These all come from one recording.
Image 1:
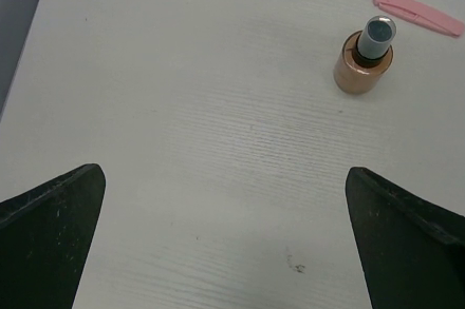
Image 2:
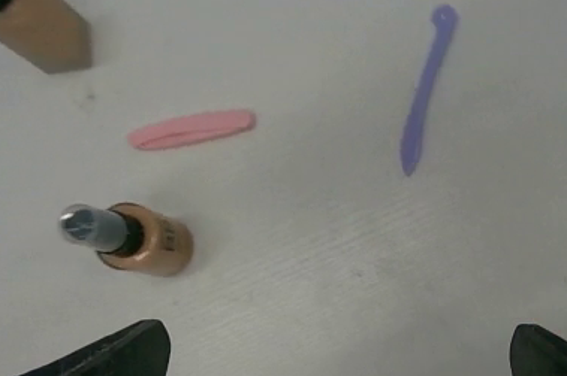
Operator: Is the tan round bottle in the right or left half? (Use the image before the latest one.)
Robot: right
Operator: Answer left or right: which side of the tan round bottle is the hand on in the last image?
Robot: right
